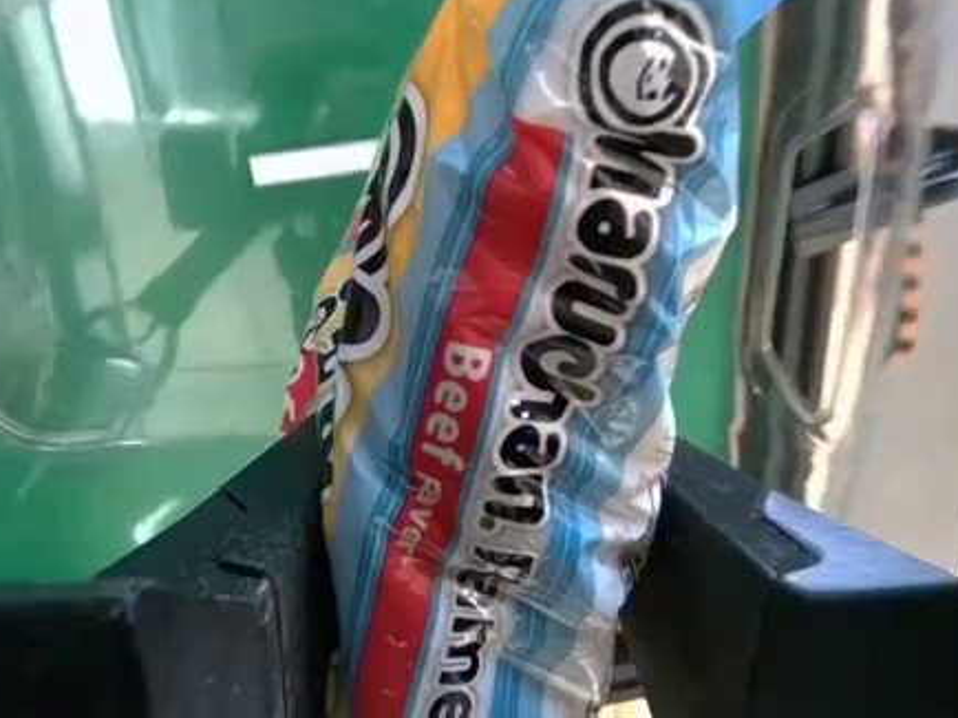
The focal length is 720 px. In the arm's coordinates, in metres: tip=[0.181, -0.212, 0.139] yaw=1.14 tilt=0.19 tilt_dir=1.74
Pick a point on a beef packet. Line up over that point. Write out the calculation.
Beef packet: pixel (480, 476)
Going straight down, the gripper lands at: (490, 442)
Offset right in the picture ≈ -0.011 m
Offset up in the picture ≈ 0.012 m, ignoring height (the point only appears below the landing spot because of the viewpoint)
Picture right, in the arm's axes = (cos(yaw), sin(yaw)) = (cos(1.14), sin(1.14)) = (0.418, 0.909)
Picture up, in the arm's axes = (-sin(yaw), cos(yaw)) = (-0.909, 0.418)
Move = offset right × picture right + offset up × picture up = -0.011 × (0.418, 0.909) + 0.012 × (-0.909, 0.418) = (-0.016, -0.005) m
New position = tip + move = (0.181, -0.212) + (-0.016, -0.005) = (0.165, -0.217) m
Length of the move = √((-0.016)² + (-0.005)²) = 0.017 m
Lined up already (within 0.02 m)? 0.017 < 0.02, so yes
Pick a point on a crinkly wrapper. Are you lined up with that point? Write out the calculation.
Crinkly wrapper: pixel (449, 608)
Going straight down, the gripper lands at: (490, 442)
Offset right in the picture ≈ -0.014 m
Offset up in the picture ≈ -0.001 m
Picture right, in the arm's axes = (cos(yaw), sin(yaw)) = (cos(1.14), sin(1.14)) = (0.418, 0.909)
Picture up, in the arm's axes = (-sin(yaw), cos(yaw)) = (-0.909, 0.418)
Move = offset right × picture right + offset up × picture up = -0.014 × (0.418, 0.909) + (-0.001) × (-0.909, 0.418) = (-0.005, -0.013) m
New position = tip + move = (0.181, -0.212) + (-0.005, -0.013) = (0.176, -0.225) m
Length of the move = √((-0.005)² + (-0.013)²) = 0.014 m
Lined up (within 0.02 m)? 0.014 < 0.02, so yes
